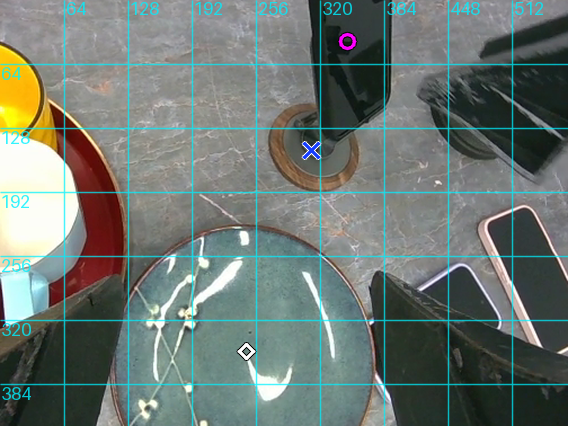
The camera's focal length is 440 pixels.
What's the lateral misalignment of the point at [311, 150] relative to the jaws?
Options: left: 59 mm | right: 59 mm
right: 59 mm

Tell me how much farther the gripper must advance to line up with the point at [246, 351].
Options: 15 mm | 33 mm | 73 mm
73 mm

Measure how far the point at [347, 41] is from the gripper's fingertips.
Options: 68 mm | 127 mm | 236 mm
236 mm

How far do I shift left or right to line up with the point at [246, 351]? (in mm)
left: 3 mm

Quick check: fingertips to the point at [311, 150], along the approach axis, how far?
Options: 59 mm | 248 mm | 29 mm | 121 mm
248 mm

